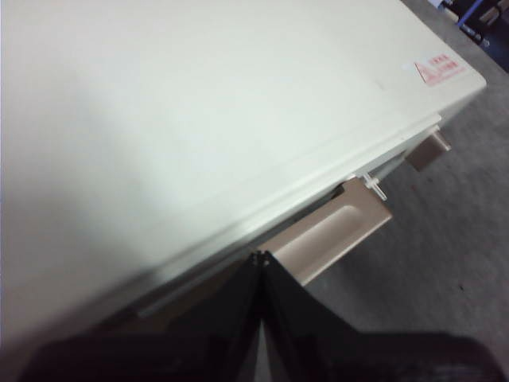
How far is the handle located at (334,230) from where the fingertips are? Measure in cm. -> Around 4 centimetres, I'd say.
